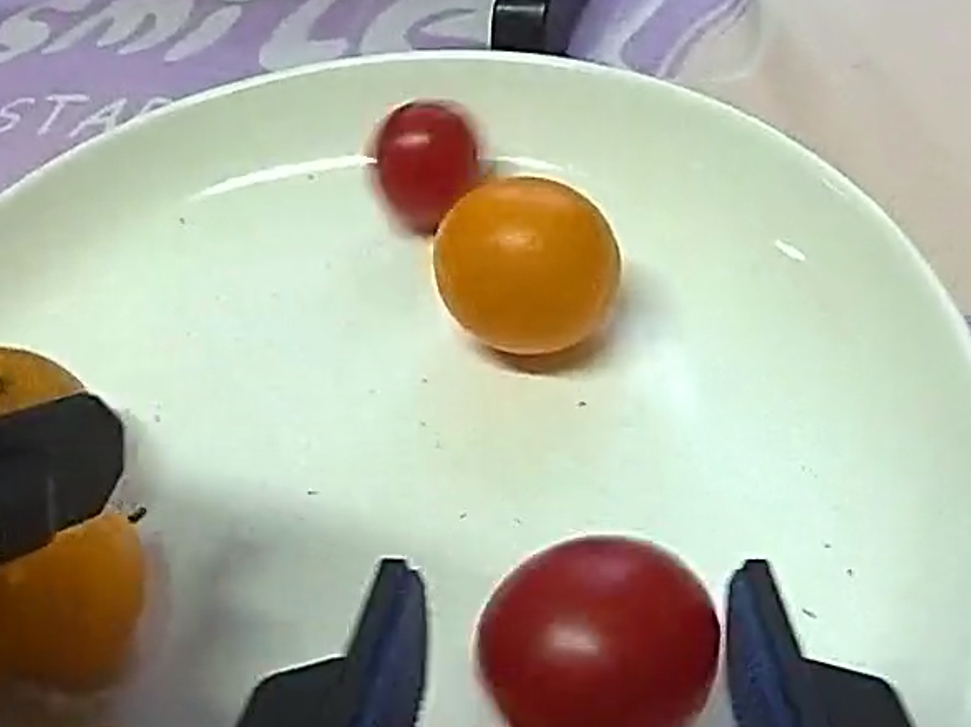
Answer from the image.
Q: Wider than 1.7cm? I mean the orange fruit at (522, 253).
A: yes
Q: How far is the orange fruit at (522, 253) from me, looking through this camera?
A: 20.2cm
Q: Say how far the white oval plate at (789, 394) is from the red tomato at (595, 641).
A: 10.6cm
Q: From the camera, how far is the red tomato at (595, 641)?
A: 10.7cm
